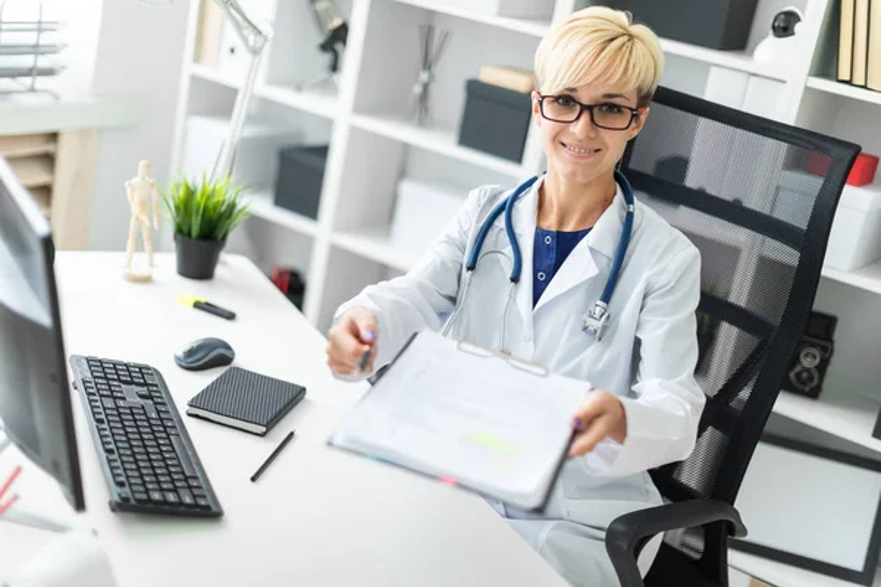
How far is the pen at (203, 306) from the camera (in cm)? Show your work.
Edge pixels: (178, 296), (236, 317)
True size across the line of sight ~ 10.9 cm
Size in pixels = sqrt((236 - 178)**2 + (317 - 296)**2) = 62 px
Focal length ~ 1190 px
Depth = focal length * true size / size in pixels = 1190 * 10.9 / 62 = 209.2 cm
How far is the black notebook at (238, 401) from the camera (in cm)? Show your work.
Edge pixels: (186, 413), (305, 389)
True size across the line of sight ~ 17.9 cm
Size in pixels = sqrt((305 - 186)**2 + (413 - 389)**2) = 121 px
Depth = focal length * true size / size in pixels = 1190 * 17.9 / 121 = 176.0 cm
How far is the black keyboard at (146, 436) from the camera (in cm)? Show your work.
Edge pixels: (71, 356), (221, 516)
True size across the line of sight ~ 29.0 cm
Size in pixels = sqrt((221 - 71)**2 + (516 - 356)**2) = 219 px
Depth = focal length * true size / size in pixels = 1190 * 29.0 / 219 = 157.6 cm
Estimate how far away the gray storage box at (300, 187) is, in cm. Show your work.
Edge pixels: (311, 145), (302, 215)
True size across the line of sight ~ 19.2 cm
Size in pixels = sqrt((311 - 302)**2 + (215 - 145)**2) = 71 px
Depth = focal length * true size / size in pixels = 1190 * 19.2 / 71 = 321.8 cm
